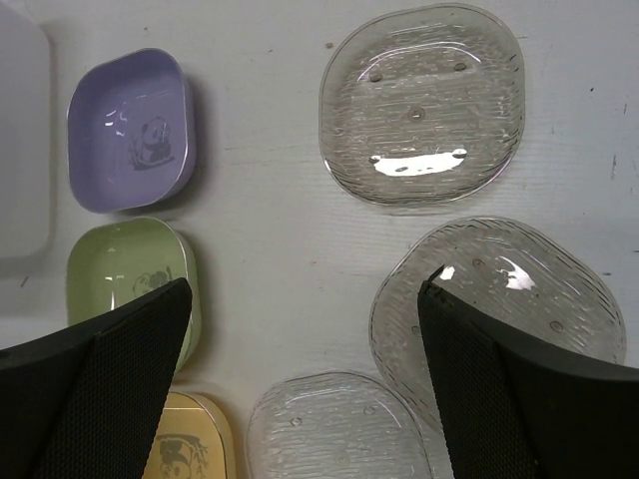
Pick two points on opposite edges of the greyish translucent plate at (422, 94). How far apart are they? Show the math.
Real span ~ 15.1 cm
Opposite edges: (321, 107), (523, 102)
Span in pixels = sqrt((523 - 321)**2 + (107 - 102)**2) = 202 px
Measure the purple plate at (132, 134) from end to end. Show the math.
Real span ~ 14.0 cm
Opposite edges: (126, 56), (134, 206)
Span in pixels = sqrt((134 - 126)**2 + (206 - 56)**2) = 150 px
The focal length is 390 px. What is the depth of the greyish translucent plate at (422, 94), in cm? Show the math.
Depth = focal length * real span / span in pixels = 390 * 15.1 / 202 = 29.2 cm
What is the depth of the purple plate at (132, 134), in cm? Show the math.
Depth = focal length * real span / span in pixels = 390 * 14.0 / 150 = 36.4 cm
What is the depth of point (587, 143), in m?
0.255
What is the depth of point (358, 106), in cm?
31.2
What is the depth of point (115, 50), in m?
0.410
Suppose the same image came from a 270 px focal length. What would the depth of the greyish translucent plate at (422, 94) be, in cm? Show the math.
Depth = focal length * real span / span in pixels = 270 * 15.1 / 202 = 20.2 cm
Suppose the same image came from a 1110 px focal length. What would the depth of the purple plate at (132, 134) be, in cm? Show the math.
Depth = focal length * real span / span in pixels = 1110 * 14.0 / 150 = 103.6 cm
